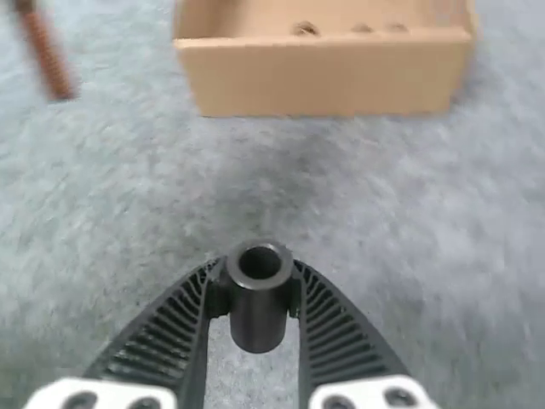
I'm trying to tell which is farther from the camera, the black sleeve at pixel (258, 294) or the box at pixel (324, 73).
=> box
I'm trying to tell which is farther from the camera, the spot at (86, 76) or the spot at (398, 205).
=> spot at (86, 76)
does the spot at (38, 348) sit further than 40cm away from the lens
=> No.
